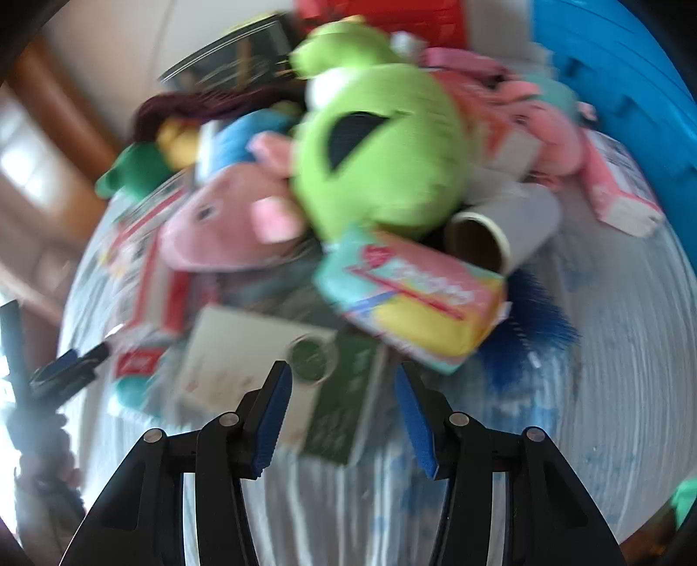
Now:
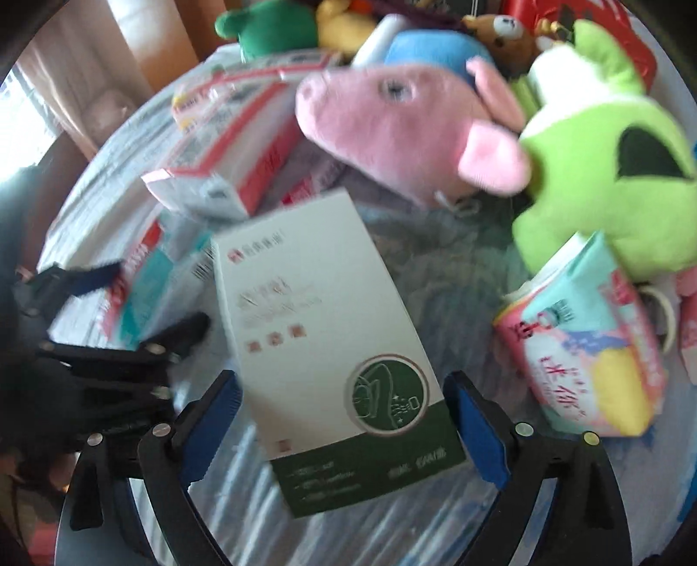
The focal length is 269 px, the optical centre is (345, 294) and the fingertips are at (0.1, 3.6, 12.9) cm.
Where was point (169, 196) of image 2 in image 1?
[128, 340]
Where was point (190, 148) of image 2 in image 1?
[126, 304]
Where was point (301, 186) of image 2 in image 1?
[203, 295]
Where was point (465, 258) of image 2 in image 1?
[314, 286]
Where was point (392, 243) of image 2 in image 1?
[266, 302]
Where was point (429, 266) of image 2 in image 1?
[293, 305]
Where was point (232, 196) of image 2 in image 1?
[163, 329]
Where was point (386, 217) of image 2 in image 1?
[258, 288]
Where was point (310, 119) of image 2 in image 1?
[178, 256]
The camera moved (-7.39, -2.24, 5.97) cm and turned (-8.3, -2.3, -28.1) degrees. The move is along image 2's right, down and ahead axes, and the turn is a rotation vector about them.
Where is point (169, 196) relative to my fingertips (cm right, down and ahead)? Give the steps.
Match in image 1: (128, 340)
Lens distortion: too large to triangulate
Estimated depth ≈ 14.7 cm
Right of the camera ≈ -12.2 cm
Down from the camera ≈ -6.8 cm
From the fingertips = (right, down, depth) - fingertips = (-12.2, -6.8, 14.7) - (0.1, 3.6, 12.9) = (-12.3, -10.4, 1.8) cm
Would the fingertips close on that exact spot? no
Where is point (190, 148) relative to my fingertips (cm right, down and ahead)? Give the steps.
Match in image 1: (126, 304)
Lens distortion: too large to triangulate
Estimated depth ≈ 13.1 cm
Right of the camera ≈ -9.9 cm
Down from the camera ≈ -9.3 cm
From the fingertips = (right, down, depth) - fingertips = (-9.9, -9.3, 13.1) - (0.1, 3.6, 12.9) = (-10.0, -12.9, 0.2) cm
Would the fingertips close on that exact spot? no
